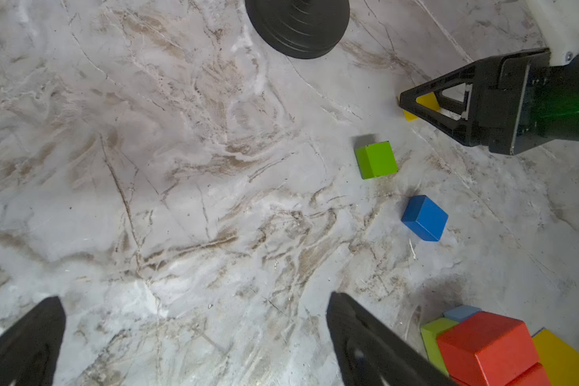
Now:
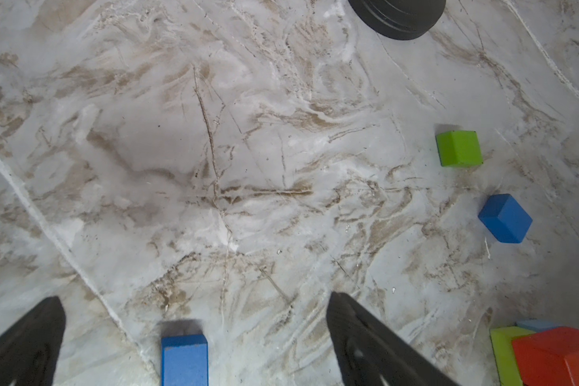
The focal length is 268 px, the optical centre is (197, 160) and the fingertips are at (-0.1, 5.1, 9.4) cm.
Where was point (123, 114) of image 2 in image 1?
[31, 204]
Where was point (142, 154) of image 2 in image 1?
[56, 241]
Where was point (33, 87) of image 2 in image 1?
out of view
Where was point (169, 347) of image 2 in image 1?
out of view
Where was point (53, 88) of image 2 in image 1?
out of view
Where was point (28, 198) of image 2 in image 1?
out of view
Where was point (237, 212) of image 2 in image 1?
[163, 277]
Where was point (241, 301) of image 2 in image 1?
[178, 365]
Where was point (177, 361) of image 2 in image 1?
out of view
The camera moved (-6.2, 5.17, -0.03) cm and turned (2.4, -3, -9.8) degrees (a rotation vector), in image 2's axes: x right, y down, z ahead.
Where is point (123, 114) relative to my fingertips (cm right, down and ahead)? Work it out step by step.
Match in image 1: (31, 204)
Lens distortion: small
Corrected for the turn = (31, 204) rotated by (-2.4, 3, 9.8) degrees = (43, 187)
Parallax in x = 43 - 123 = -80 px
Pixels from centre = 43 - 197 = -154 px
Depth = (focal length * move right - pixels from centre * move ahead) / parallax = (268 * (-6.2) - (-154) * (-0.03)) / (-80) = (-1661.6 - 4.62) / (-80) = -1666.22 / (-80) = 20.8 cm
Right of the camera ~ -5.8 cm
Down from the camera ~ -3.4 cm
From the fingertips = (right, down, depth) - fingertips = (-5.8, -3.4, 20.8) - (-0.1, 5.1, 9.4) = (-5.7, -8.5, 11.4) cm
Between the fingers? no
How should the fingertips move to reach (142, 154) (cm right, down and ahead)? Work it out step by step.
Match in image 1: (56, 241)
Lens distortion: small
Corrected for the turn = (56, 241) rotated by (-2.4, 3, 9.8) degrees = (60, 227)
Parallax in x = 60 - 142 = -82 px
Pixels from centre = 60 - 197 = -137 px
Depth = (focal length * move right - pixels from centre * move ahead) / parallax = (268 * (-6.2) - (-137) * (-0.03)) / (-82) = (-1661.6 - 4.11) / (-82) = -1665.71 / (-82) = 20.3 cm
Right of the camera = (x - centre x) * depth / focal length = (142 - 197) * 20.3 / 268 = -4.2 cm
Down from the camera = (y - centre y) * depth / focal length = (154 - 160) * 20.3 / 268 = -0.5 cm
From the fingertips = (right, down, depth) - fingertips = (-4.2, -0.5, 20.3) - (-0.1, 5.1, 9.4) = (-4.1, -5.6, 10.9) cm
Between the fingers? no
